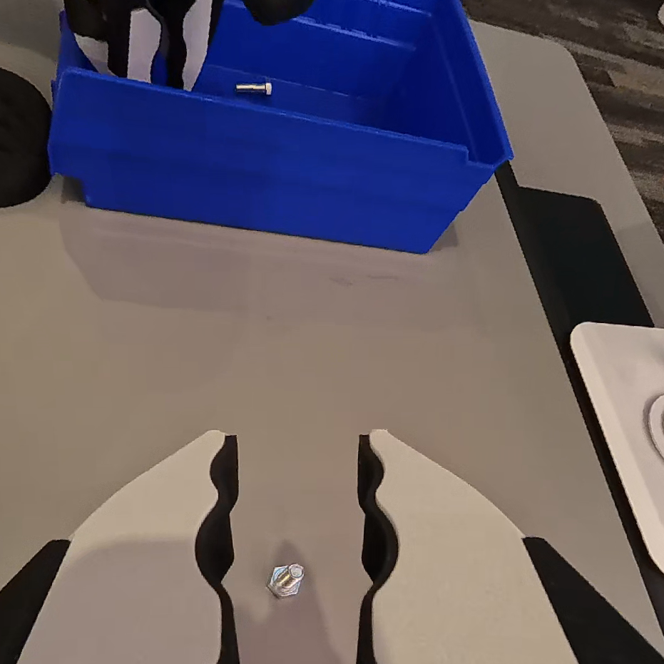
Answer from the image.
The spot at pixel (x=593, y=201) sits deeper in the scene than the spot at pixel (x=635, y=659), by 57 centimetres.
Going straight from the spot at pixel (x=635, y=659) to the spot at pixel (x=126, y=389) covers 32 centimetres.
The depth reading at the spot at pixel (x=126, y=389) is 34 centimetres.
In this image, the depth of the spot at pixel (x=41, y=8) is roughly 54 centimetres.
